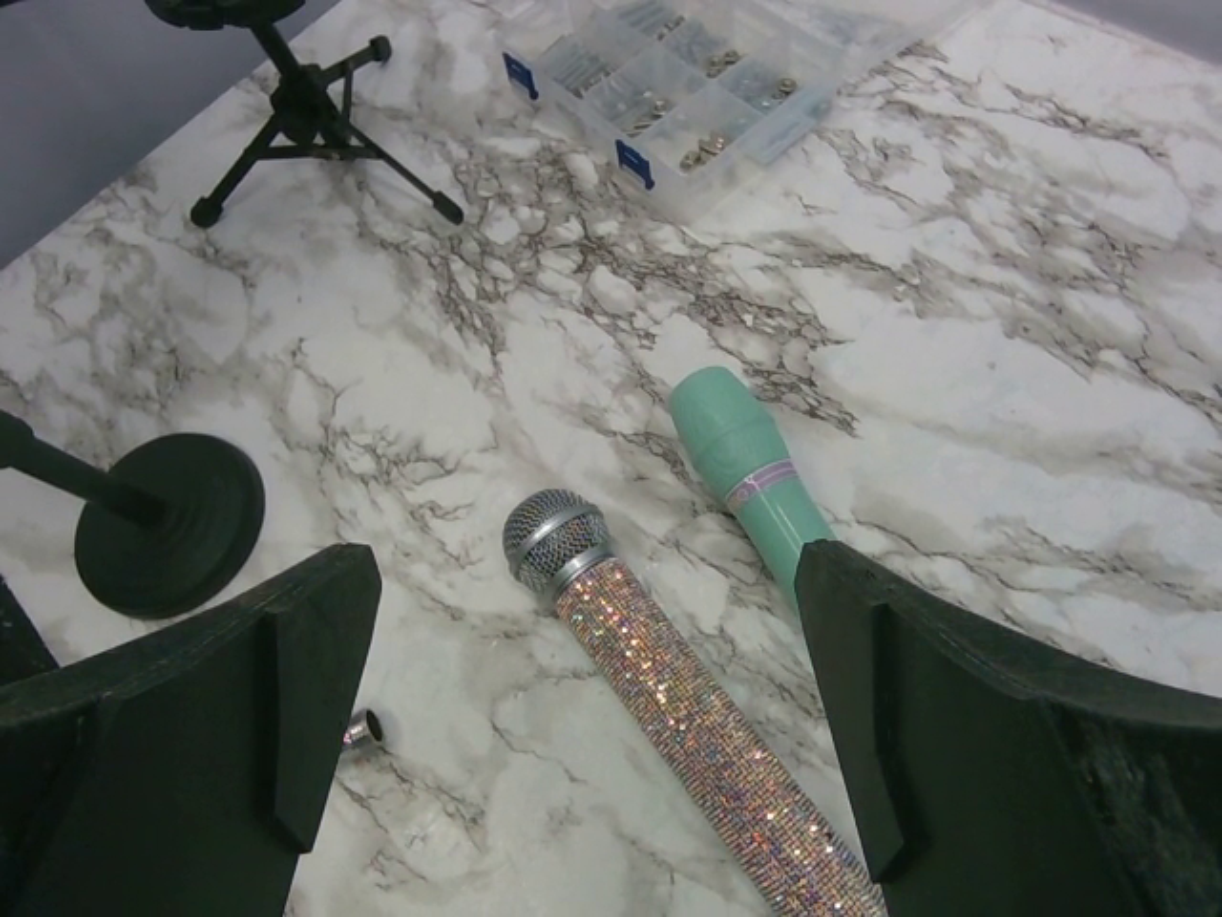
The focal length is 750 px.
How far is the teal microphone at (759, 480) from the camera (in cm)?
34.7
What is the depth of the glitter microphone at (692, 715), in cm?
31.5
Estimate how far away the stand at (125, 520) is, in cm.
43.7
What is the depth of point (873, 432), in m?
0.386
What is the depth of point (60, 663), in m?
0.407
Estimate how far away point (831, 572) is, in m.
0.131
